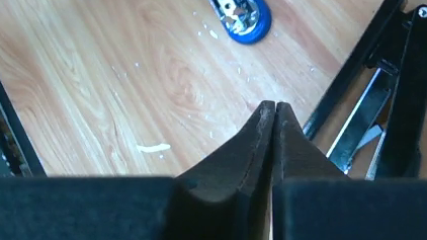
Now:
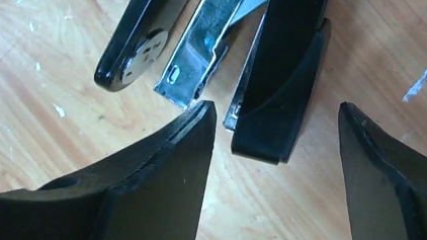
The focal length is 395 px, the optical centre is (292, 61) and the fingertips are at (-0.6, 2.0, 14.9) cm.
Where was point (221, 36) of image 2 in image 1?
[352, 156]
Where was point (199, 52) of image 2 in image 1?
[337, 164]
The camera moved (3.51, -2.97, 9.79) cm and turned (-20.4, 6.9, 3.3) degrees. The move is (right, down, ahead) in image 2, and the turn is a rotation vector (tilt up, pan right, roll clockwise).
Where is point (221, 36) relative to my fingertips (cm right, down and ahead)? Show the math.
Same point in image 1: (352, 156)
Lens distortion: small
Corrected for the turn = (352, 156) rotated by (20.4, -6.9, -3.3) degrees = (304, 11)
Shift in x = 304 - 221 = 83 px
Pixels from centre = 304 - 292 = 12 px
Depth = (focal length * move right - pixels from centre * move ahead) / shift = (395 * 3.51 - 12 * 9.79) / 83 = (1386.45 - 117.48) / 83 = 1268.97 / 83 = 15.3 cm
Right of the camera = (x - centre x) * depth / focal length = (221 - 292) * 15.3 / 395 = -2.8 cm
Down from the camera = (y - centre y) * depth / focal length = (36 - 61) * 15.3 / 395 = -1.0 cm
From the fingertips = (right, down, depth) - fingertips = (-2.8, -1.0, 15.3) - (-0.6, 2.0, 14.9) = (-2.2, -3.0, 0.4) cm
Between the fingers? no
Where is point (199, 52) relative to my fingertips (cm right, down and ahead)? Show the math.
Same point in image 1: (337, 164)
Lens distortion: small
Corrected for the turn = (337, 164) rotated by (20.4, -6.9, -3.3) degrees = (290, 19)
Shift in x = 290 - 199 = 91 px
Pixels from centre = 290 - 292 = -2 px
Depth = (focal length * move right - pixels from centre * move ahead) / shift = (395 * 3.51 - (-2) * 9.79) / 91 = (1386.45 - (-19.58)) / 91 = 1406.03 / 91 = 15.5 cm
Right of the camera = (x - centre x) * depth / focal length = (199 - 292) * 15.5 / 395 = -3.6 cm
Down from the camera = (y - centre y) * depth / focal length = (52 - 61) * 15.5 / 395 = -0.4 cm
From the fingertips = (right, down, depth) - fingertips = (-3.6, -0.4, 15.5) - (-0.6, 2.0, 14.9) = (-3.0, -2.4, 0.6) cm
Between the fingers? no
